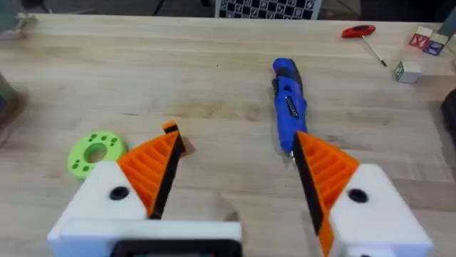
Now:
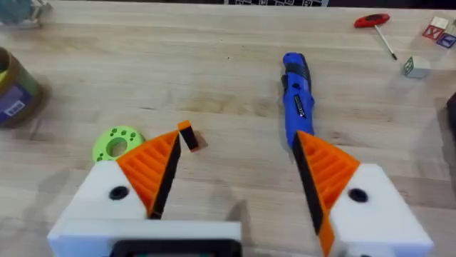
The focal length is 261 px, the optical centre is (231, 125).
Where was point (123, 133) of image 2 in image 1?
[103, 138]
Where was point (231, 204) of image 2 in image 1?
[223, 212]
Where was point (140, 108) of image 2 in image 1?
[124, 115]
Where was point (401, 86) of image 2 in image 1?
[393, 90]
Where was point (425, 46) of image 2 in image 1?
[412, 54]
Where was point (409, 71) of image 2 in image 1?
[400, 75]
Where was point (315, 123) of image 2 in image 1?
[309, 126]
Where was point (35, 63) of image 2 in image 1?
[13, 71]
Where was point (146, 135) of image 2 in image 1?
[128, 140]
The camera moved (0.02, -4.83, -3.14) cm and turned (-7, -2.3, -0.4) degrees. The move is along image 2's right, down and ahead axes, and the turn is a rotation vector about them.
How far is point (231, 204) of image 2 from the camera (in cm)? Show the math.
Match in image 1: (223, 212)
Lens distortion: small
With the camera's turn undone = (223, 212) rotated by (7, 2.3, 0.4) degrees = (233, 178)
Parallax in y = 178 - 204 = -26 px
Pixels from centre = 178 - 125 = 53 px
Depth = (focal length * move down - pixels from centre * move ahead) / parallax = (261 * (-4.83) - 53 * (-3.14)) / (-26) = (-1260.63 - (-166.42)) / (-26) = -1094.21 / (-26) = 42.1 cm
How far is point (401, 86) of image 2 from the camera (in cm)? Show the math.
Match in image 1: (393, 90)
Lens distortion: small
With the camera's turn undone = (393, 90) rotated by (7, 2.3, 0.4) degrees = (413, 57)
Parallax in y = 57 - 86 = -29 px
Pixels from centre = 57 - 125 = -68 px
Depth = (focal length * move down - pixels from centre * move ahead) / parallax = (261 * (-4.83) - (-68) * (-3.14)) / (-29) = (-1260.63 - 213.52) / (-29) = -1474.15 / (-29) = 50.8 cm
